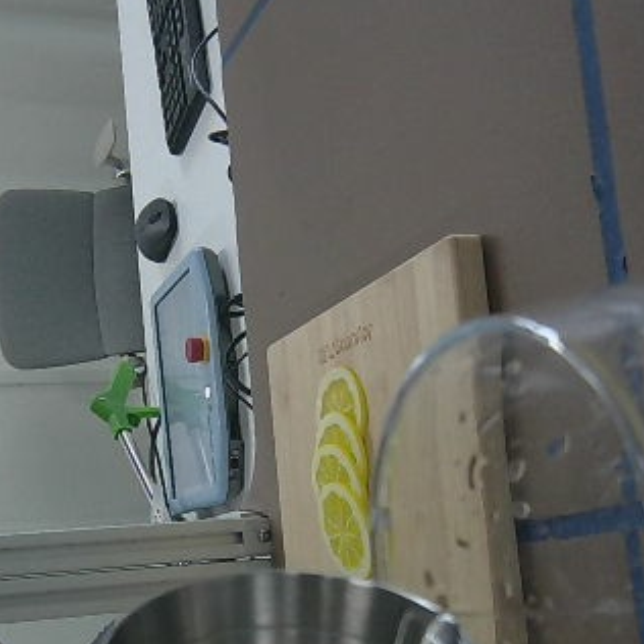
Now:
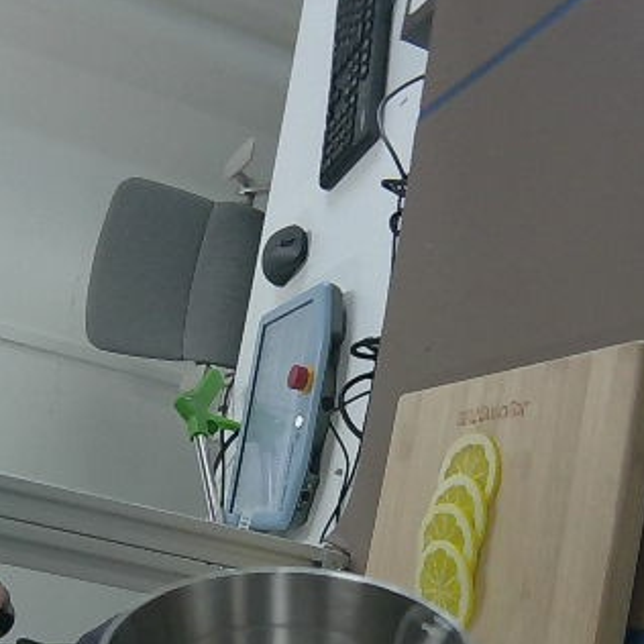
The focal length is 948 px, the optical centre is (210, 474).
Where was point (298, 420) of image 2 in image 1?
[206, 391]
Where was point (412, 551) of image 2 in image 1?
[312, 499]
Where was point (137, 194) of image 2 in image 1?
[15, 206]
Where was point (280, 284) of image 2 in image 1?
[161, 260]
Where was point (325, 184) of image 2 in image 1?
[174, 150]
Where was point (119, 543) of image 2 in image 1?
[35, 575]
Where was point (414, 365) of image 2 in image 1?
[274, 314]
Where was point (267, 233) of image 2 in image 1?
[137, 213]
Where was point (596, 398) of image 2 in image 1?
[427, 304]
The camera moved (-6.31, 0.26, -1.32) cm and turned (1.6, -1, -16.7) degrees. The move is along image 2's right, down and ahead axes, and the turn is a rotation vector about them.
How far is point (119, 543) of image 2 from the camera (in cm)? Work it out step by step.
Same point in image 1: (35, 575)
Lens distortion: small
Corrected for the turn = (35, 575) rotated by (-1.6, 1, 16.7) degrees = (26, 549)
Disparity in x = 26 - 119 = -93 px
Pixels from centre = 26 - 210 = -184 px
Depth = (focal length * move right - pixels from centre * move ahead) / disparity = (948 * (-6.31) - (-184) * (-1.32)) / (-93) = (-5981.88 - 242.88) / (-93) = -6224.76 / (-93) = 66.9 cm
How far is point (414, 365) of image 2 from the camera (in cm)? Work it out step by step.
Same point in image 1: (274, 314)
Lens distortion: small
Corrected for the turn = (274, 314) rotated by (-1.6, 1, 16.7) degrees = (330, 368)
Disparity in x = 330 - 414 = -84 px
Pixels from centre = 330 - 210 = 120 px
Depth = (focal length * move right - pixels from centre * move ahead) / disparity = (948 * (-6.31) - 120 * (-1.32)) / (-84) = (-5981.88 - (-158.4)) / (-84) = -5823.48 / (-84) = 69.3 cm
